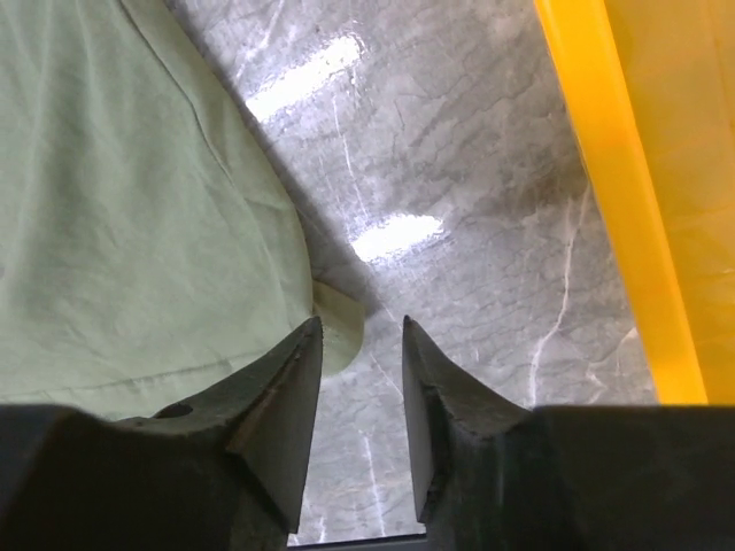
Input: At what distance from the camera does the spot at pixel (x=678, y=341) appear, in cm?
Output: 12.0
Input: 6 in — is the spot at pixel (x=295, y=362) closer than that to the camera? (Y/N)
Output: Y
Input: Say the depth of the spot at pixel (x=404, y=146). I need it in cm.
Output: 17.6
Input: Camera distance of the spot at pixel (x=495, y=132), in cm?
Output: 16.6
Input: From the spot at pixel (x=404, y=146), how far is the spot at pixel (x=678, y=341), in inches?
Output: 4.4
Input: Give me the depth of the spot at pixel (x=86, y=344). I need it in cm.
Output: 28.1
